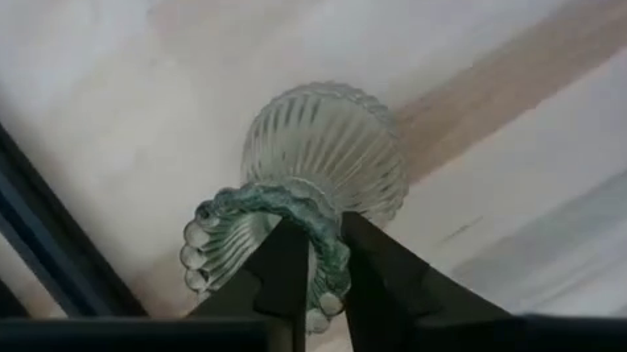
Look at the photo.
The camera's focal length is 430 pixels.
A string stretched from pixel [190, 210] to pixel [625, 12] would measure 7.9 inches.
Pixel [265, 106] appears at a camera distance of 7.0 inches.
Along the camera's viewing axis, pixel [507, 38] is 7.1 inches out.
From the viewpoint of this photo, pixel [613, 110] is 7.3 inches away.
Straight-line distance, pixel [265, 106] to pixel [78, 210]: 4.1 inches.
